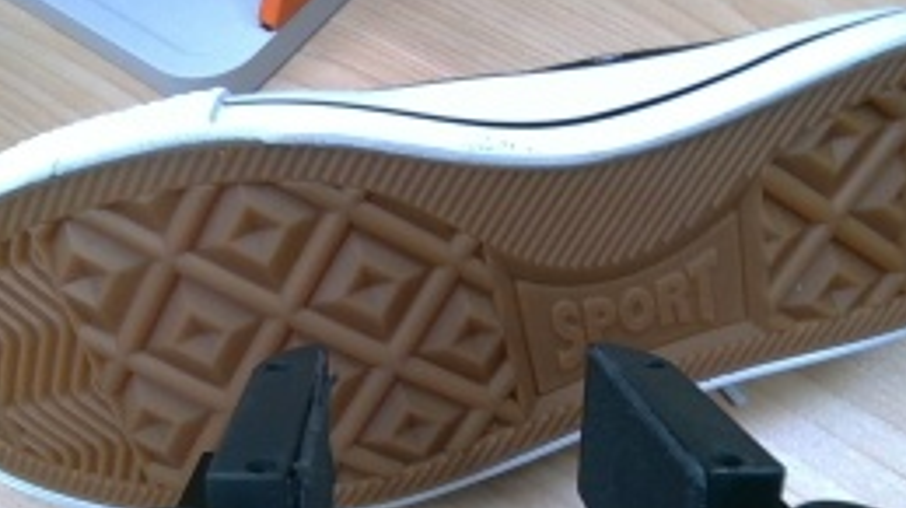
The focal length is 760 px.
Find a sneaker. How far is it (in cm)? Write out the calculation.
Position in the image: (732, 204)
Opposite edges: (460, 82), (506, 468)
Size in the image = sqrt((506 - 460)^2 + (468 - 82)^2) = 389 px
Real size ≈ 8.1 cm
Distance from the camera = focal length * real size / size in the image = 760 * 8.1 / 389 = 15.8 cm
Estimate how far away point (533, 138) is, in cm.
14.2
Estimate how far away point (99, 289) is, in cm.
14.4
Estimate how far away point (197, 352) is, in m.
0.149
